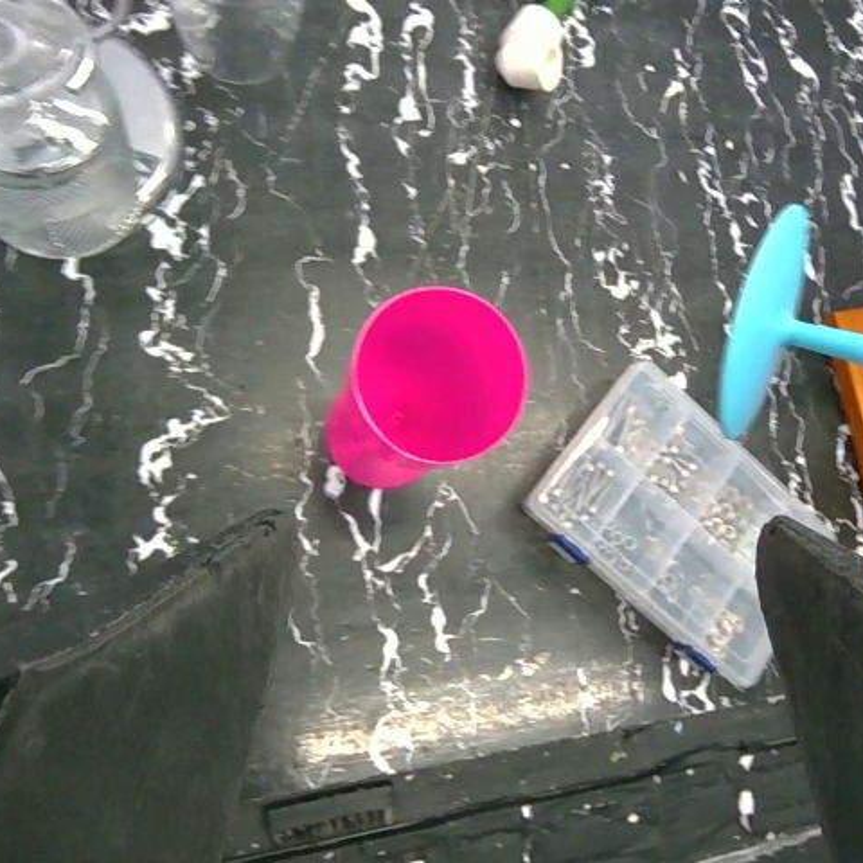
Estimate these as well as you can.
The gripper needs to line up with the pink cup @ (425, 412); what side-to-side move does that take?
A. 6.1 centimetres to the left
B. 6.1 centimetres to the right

A. 6.1 centimetres to the left

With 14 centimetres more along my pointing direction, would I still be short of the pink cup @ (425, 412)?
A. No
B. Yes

B. Yes

